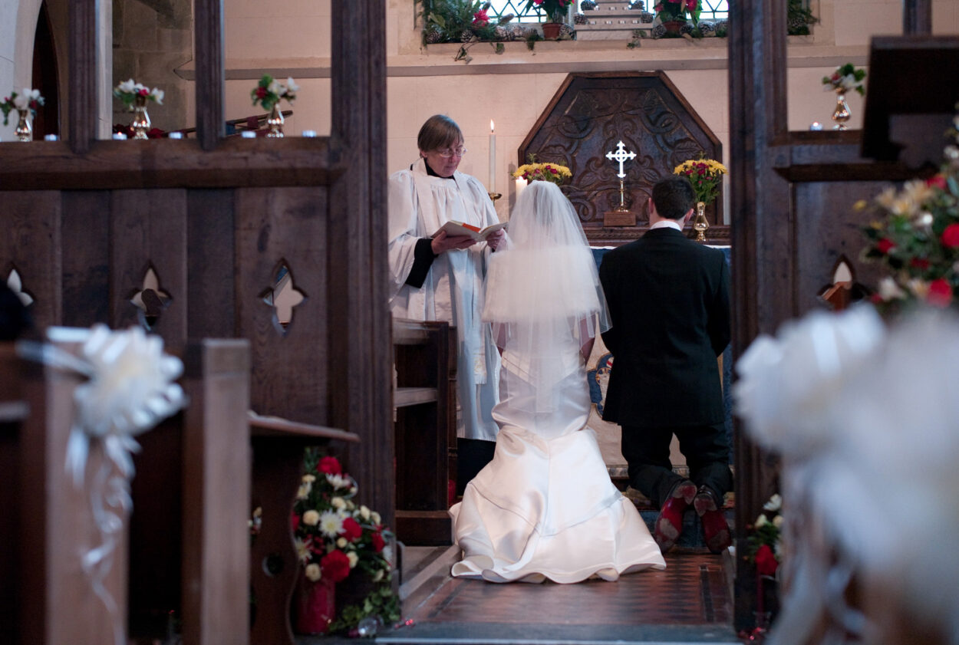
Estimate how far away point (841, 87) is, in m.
5.091
